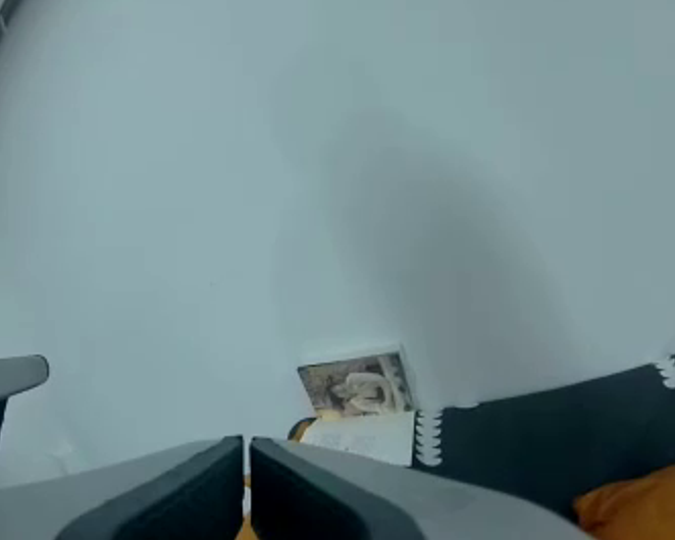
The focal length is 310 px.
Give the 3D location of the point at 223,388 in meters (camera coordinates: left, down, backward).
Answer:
(0.286, 0.311, -0.728)

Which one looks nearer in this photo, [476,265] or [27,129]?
[476,265]

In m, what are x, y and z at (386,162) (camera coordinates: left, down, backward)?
(-0.089, -0.187, -0.545)

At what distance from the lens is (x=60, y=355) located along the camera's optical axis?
0.98 metres

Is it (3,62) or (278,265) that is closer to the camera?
(278,265)

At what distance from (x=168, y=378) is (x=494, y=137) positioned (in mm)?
968

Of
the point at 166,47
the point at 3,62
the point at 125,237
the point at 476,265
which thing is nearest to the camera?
the point at 476,265

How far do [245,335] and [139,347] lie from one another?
0.42 m

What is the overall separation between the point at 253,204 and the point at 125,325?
0.60 meters

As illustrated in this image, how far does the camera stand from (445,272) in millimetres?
549

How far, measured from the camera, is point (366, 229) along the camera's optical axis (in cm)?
57.4

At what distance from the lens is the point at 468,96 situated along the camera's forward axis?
0.49 metres

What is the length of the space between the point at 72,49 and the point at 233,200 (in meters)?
0.92

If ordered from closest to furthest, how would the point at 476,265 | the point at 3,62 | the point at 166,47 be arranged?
the point at 476,265 → the point at 166,47 → the point at 3,62

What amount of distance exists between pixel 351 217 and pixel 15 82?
1.70 metres

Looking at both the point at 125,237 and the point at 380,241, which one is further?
the point at 125,237

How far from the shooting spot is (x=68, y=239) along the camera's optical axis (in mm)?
827

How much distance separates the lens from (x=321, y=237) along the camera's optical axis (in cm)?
59.8

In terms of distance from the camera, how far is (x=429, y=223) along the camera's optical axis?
544mm

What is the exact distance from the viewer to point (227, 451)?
8.6 cm

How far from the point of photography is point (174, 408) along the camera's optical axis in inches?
31.54

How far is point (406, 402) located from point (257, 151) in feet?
1.90

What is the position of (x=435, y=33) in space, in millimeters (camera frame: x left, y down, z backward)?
(-189, -400, -481)
